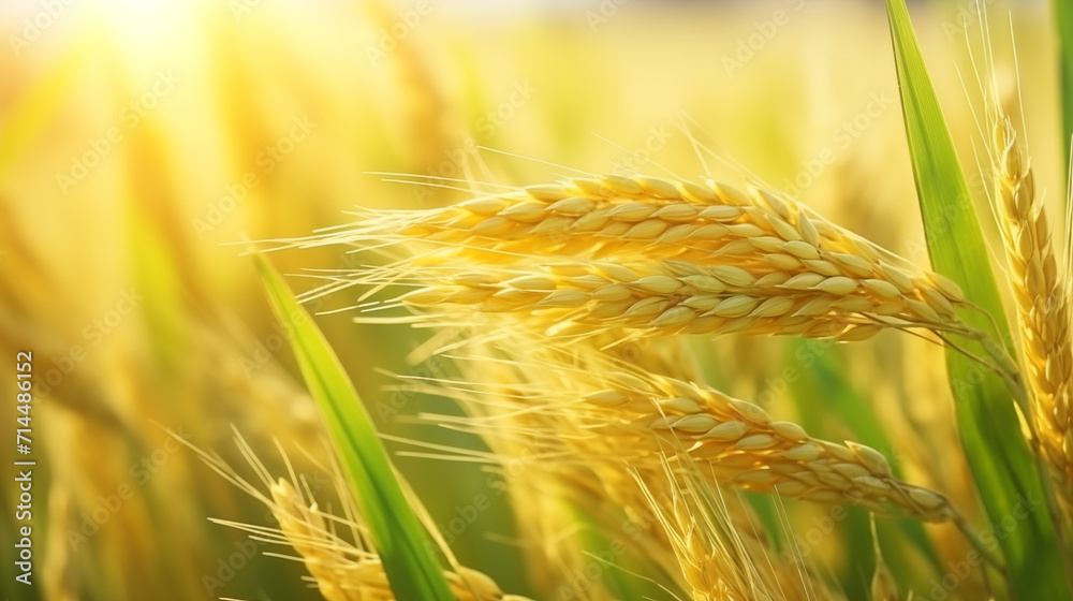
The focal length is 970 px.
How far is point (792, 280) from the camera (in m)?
0.17
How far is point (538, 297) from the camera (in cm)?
16.5
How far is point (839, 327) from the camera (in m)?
0.18
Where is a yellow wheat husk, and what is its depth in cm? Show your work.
Location: (648, 261)
Opposite edges: (305, 239), (959, 293)
Apparent size = sqrt((959 - 305)**2 + (293 - 239)**2) = 656 px
Actual size ~ 11.5 cm
Distance = focal length * actual size / apparent size = 970 * 11.5 / 656 = 17.0 cm
